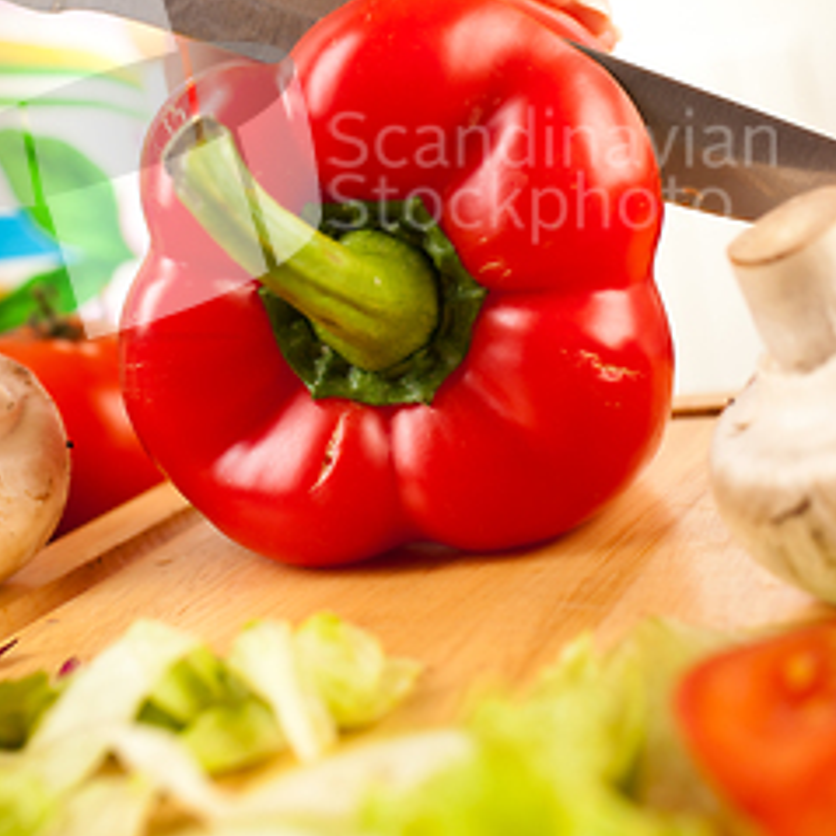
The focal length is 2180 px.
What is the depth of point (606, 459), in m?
0.34
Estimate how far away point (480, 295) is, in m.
0.35
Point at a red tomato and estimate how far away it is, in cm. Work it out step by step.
Position in the image: (85, 414)
Edges: (50, 327), (120, 501)
Apparent size = sqrt((120 - 50)**2 + (501 - 327)**2) = 188 px
True size ~ 3.6 cm
Distance from the camera = focal length * true size / apparent size = 2180 * 3.6 / 188 = 41.7 cm
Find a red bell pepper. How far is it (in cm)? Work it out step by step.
Position in the image: (404, 285)
Edges: (271, 550), (536, 12)
Apparent size = sqrt((536 - 271)**2 + (550 - 12)**2) = 600 px
True size ~ 9.6 cm
Distance from the camera = focal length * true size / apparent size = 2180 * 9.6 / 600 = 34.9 cm
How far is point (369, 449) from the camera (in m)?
0.35
